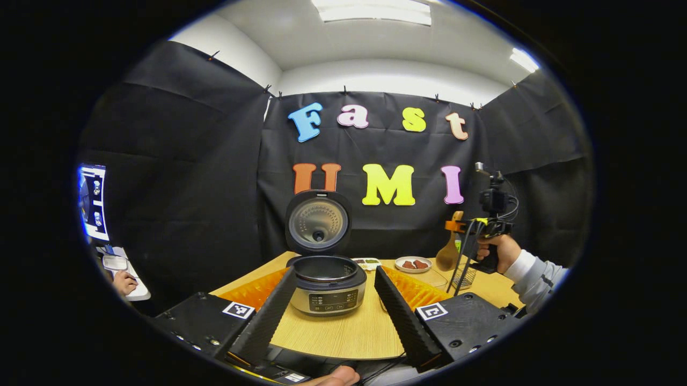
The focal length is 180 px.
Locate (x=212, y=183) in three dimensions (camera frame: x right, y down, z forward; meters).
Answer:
(-0.734, -0.078, 0.759)

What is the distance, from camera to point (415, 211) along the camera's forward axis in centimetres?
103.7

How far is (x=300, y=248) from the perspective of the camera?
0.54m

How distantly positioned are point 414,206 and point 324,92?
118.6 cm

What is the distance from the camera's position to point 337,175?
1.11m

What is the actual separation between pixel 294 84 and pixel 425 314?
7.323 feet

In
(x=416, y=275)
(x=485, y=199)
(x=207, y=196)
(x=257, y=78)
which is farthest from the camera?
(x=257, y=78)

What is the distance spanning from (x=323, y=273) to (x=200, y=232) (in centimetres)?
73.4

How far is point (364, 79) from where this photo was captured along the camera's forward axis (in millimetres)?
1333

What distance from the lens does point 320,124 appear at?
1123mm

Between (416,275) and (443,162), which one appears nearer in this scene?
(416,275)

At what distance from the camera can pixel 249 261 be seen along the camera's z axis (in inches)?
37.29

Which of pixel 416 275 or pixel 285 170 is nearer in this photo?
pixel 416 275

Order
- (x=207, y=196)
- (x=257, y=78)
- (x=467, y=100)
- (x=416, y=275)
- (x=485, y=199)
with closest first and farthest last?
(x=485, y=199) < (x=416, y=275) < (x=207, y=196) < (x=467, y=100) < (x=257, y=78)

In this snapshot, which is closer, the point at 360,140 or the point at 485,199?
the point at 485,199

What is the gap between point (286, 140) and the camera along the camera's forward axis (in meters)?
1.12

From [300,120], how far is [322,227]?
96.5cm

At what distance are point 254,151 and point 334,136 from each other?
0.56 metres

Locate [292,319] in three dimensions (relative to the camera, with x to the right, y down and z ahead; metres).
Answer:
(-0.138, 0.385, 0.334)

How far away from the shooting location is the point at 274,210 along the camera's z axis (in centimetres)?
107.4

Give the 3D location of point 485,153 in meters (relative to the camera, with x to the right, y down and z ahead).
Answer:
(1.133, -0.387, 0.970)

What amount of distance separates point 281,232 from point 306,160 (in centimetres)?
58.6

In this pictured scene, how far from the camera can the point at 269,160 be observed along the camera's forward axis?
1076 millimetres
